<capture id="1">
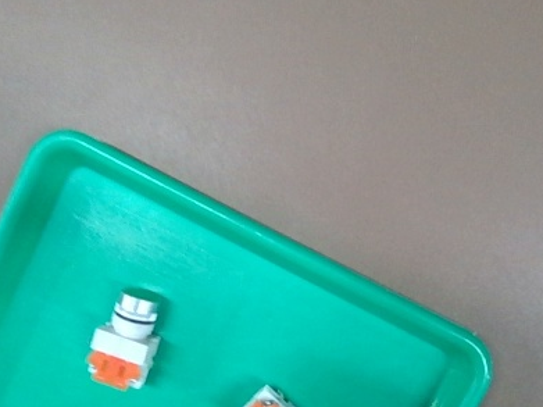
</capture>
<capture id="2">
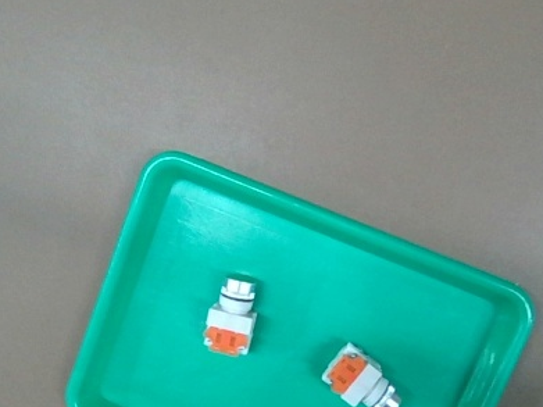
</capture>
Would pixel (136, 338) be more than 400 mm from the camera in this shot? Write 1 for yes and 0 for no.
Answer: 1
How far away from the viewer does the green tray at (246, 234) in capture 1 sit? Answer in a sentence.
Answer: From where the picture was taken, the green tray at (246, 234) in capture 1 is about 350 mm away.
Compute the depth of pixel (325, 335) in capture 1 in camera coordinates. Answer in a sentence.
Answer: Measured from the camera, pixel (325, 335) in capture 1 is 365 mm away.
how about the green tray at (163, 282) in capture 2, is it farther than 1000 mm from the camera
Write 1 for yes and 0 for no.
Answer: 0
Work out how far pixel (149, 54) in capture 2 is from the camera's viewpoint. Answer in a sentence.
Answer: The estimated depth of pixel (149, 54) in capture 2 from the camera is 468 mm.
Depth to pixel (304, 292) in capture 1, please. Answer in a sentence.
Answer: The camera is separated from pixel (304, 292) in capture 1 by 367 mm.
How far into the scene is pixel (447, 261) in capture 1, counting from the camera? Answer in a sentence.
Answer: The estimated depth of pixel (447, 261) in capture 1 from the camera is 358 mm.
